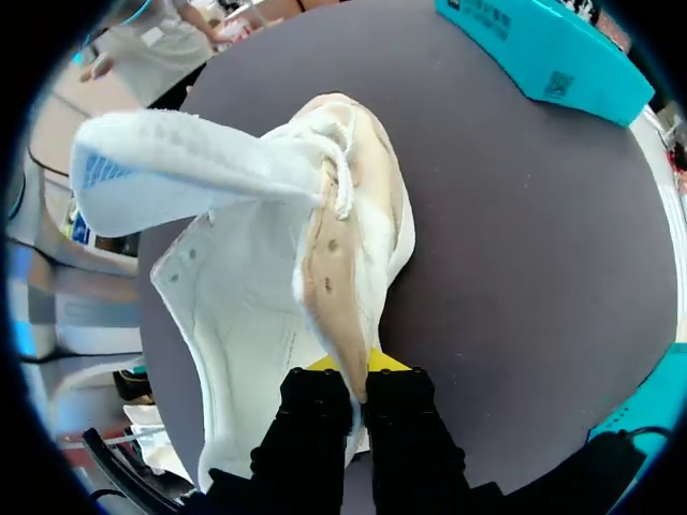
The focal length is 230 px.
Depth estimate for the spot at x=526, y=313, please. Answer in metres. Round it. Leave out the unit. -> 0.14
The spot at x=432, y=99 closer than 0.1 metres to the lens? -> no
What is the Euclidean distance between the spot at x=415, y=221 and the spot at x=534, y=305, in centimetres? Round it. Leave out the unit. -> 12
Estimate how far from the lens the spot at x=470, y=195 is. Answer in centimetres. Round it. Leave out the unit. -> 17
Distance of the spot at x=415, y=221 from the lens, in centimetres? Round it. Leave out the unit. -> 17
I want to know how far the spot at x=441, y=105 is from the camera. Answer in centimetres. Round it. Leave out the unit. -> 18
